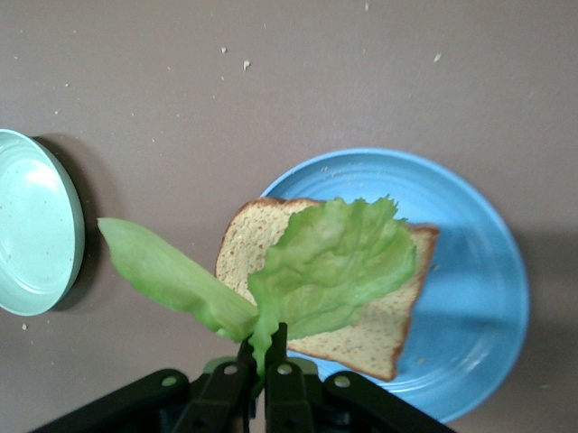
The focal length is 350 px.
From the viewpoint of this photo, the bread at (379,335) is 0.239m away.
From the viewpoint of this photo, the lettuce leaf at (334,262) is 0.151m away.
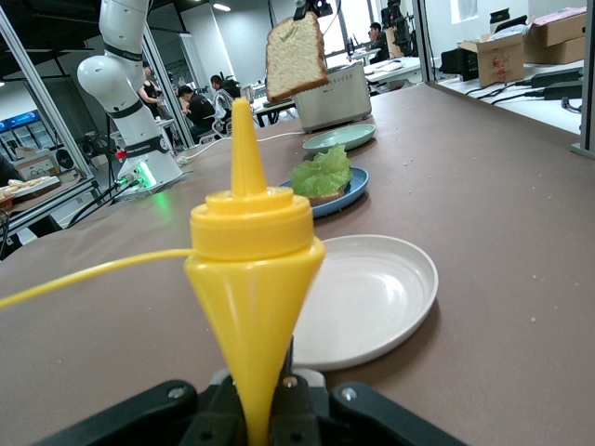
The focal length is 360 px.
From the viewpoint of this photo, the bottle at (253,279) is 0.100m away.
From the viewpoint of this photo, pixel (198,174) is 1.153m away.
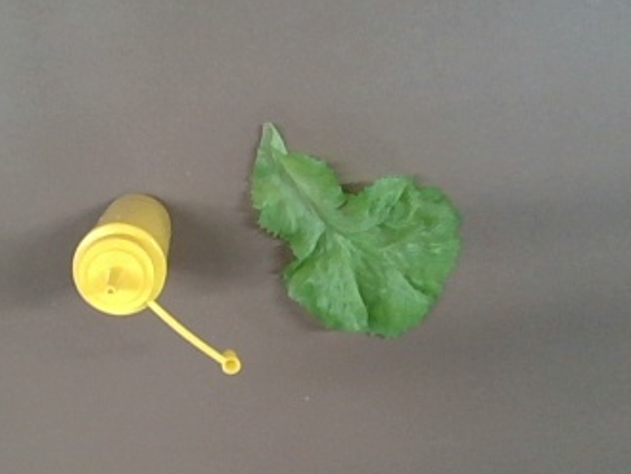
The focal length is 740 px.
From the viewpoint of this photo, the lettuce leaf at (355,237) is 0.516m away.
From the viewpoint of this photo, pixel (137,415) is 0.526m away.
